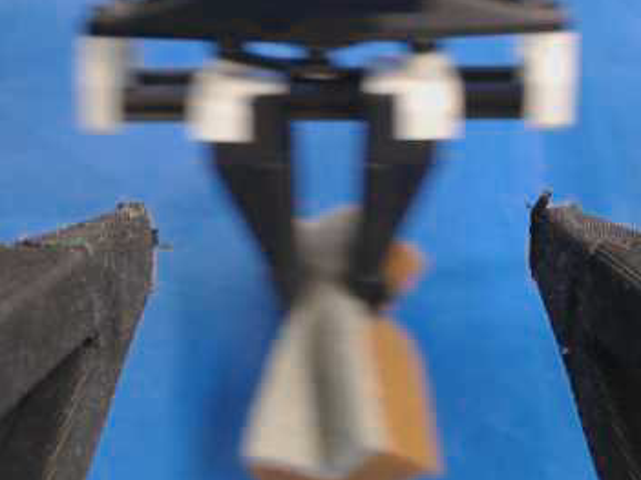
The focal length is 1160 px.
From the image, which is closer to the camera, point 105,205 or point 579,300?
point 579,300

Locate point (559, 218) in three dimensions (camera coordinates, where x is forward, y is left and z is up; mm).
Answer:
(154, -32, 3)

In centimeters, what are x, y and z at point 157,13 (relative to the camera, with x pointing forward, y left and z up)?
(30.4, 4.3, 6.0)

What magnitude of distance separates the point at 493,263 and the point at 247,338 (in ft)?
0.304

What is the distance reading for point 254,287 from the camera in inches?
16.34

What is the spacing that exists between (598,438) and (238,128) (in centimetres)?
17.9

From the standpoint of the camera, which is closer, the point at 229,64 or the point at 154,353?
the point at 229,64

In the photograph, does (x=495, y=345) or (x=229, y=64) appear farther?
(x=495, y=345)

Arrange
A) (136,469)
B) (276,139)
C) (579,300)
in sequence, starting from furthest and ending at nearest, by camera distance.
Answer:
(136,469), (276,139), (579,300)

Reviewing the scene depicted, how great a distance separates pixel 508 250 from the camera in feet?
1.385

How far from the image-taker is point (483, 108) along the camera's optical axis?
0.318 m

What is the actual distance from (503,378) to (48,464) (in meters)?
0.276

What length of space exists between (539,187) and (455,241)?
0.042 meters

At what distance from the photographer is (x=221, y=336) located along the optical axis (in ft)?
1.322

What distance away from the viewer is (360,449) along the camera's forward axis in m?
0.289

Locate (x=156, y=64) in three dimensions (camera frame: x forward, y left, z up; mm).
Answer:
(478, 68, 72)

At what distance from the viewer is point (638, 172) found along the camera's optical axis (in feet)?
1.453

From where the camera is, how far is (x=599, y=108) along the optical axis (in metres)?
0.462

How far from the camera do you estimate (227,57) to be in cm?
31.3

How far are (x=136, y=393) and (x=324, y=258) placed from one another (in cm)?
9.4

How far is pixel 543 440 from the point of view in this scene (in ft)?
1.244

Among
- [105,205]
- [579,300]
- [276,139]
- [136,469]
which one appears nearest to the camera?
[579,300]
